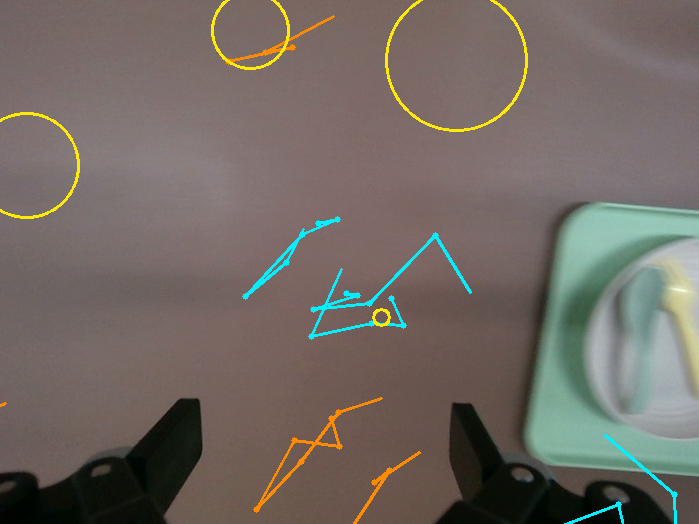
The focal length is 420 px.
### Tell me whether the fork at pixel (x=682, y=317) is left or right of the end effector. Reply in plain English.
Right, no doubt.

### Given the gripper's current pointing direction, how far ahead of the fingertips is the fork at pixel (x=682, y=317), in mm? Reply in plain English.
Approximately 226 mm.

